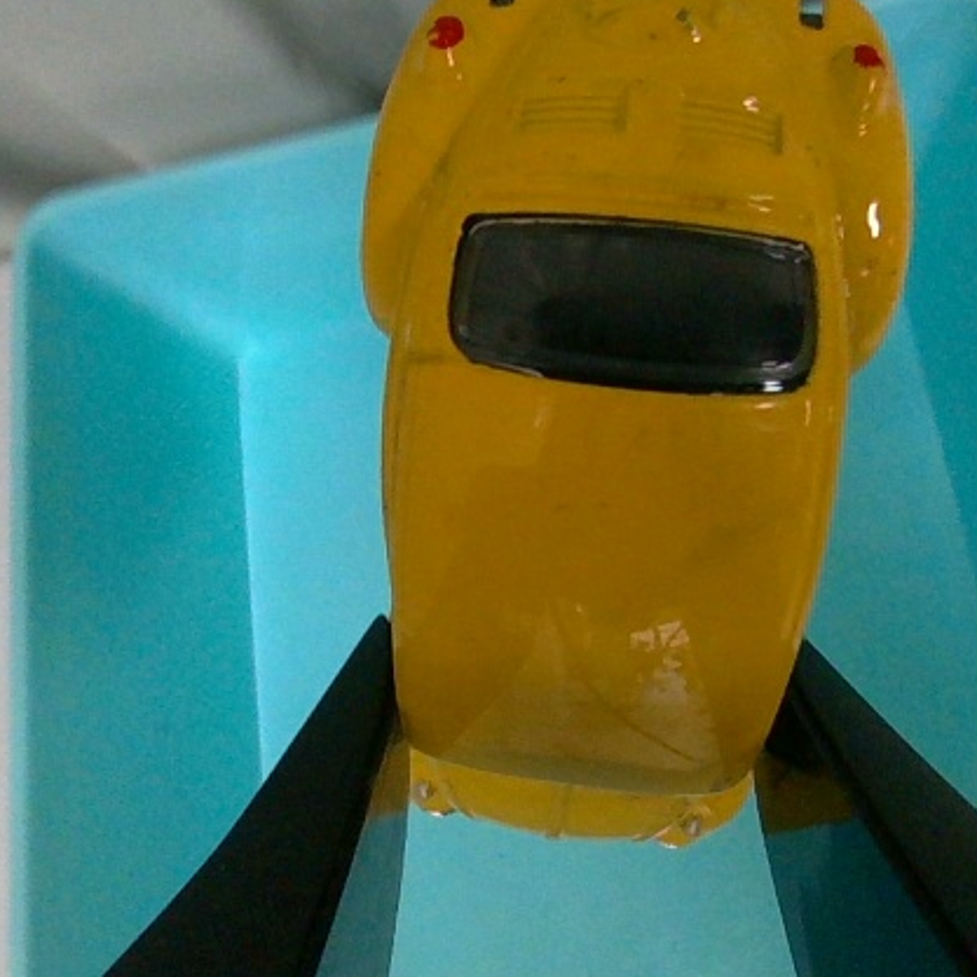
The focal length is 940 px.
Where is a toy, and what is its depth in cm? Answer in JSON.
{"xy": [626, 369], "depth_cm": 6.8}
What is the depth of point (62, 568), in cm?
23.7
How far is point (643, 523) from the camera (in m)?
0.070
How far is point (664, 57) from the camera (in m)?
0.074
